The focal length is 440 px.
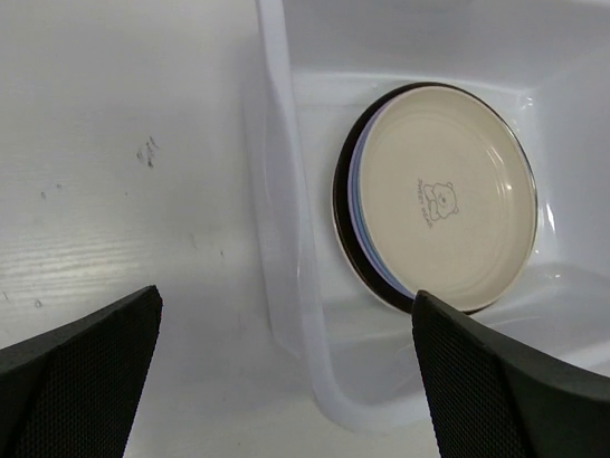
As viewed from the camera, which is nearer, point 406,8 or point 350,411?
point 350,411

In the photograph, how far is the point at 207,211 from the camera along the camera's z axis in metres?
0.372

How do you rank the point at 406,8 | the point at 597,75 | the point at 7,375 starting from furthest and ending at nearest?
the point at 597,75
the point at 406,8
the point at 7,375

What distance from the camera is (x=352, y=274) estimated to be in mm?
418

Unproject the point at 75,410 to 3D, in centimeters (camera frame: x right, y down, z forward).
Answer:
(-5.0, 4.0, 9.3)

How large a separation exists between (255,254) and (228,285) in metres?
0.036

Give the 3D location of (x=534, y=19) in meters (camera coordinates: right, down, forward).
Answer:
(0.206, -0.188, 0.397)

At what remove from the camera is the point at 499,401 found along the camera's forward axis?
0.269 feet

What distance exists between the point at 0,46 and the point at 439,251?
385 millimetres

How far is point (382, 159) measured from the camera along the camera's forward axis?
37.5 centimetres

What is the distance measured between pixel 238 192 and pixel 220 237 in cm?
4.3

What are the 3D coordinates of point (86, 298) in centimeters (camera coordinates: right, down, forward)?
(-16.6, 5.3, 32.8)

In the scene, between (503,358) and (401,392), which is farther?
(401,392)

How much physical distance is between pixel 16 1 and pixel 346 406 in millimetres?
379

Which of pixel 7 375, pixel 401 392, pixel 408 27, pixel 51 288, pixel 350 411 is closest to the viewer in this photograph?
pixel 7 375

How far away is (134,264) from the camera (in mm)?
345

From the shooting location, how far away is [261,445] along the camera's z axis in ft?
1.196

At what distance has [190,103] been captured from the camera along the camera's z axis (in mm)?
378

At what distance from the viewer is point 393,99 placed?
37.5 centimetres

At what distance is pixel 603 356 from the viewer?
0.334 meters

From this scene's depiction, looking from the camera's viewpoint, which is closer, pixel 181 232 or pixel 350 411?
pixel 350 411

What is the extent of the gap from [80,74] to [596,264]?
54.8cm

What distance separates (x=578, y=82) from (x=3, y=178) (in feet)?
1.852
